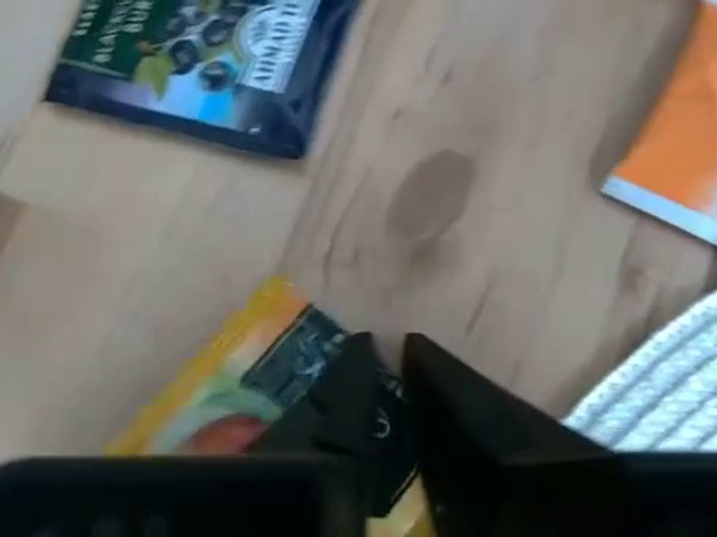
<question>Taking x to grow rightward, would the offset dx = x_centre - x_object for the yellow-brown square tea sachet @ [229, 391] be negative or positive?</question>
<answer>positive</answer>
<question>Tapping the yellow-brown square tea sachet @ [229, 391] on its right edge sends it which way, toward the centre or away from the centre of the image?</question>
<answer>away from the centre</answer>
